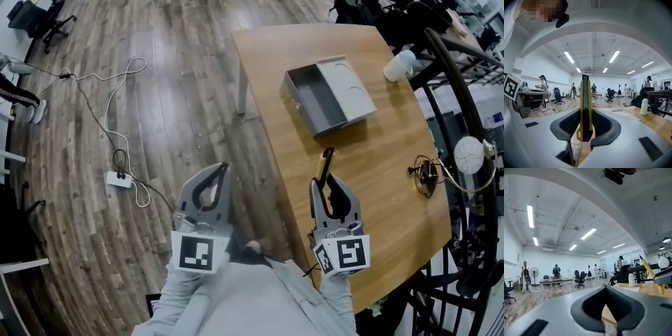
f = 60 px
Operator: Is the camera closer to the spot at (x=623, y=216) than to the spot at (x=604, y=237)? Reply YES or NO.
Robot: YES.
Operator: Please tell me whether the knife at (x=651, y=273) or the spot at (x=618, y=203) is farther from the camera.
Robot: The spot at (x=618, y=203).
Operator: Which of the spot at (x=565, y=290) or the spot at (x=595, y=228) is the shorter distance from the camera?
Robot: The spot at (x=595, y=228).
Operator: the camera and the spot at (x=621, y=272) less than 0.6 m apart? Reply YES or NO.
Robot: NO.
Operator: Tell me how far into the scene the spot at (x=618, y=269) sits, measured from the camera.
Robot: 2.8 m.
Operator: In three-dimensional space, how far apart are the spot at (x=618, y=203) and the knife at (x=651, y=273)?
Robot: 2.8 m.
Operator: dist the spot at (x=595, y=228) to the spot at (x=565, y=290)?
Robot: 3.6 m.
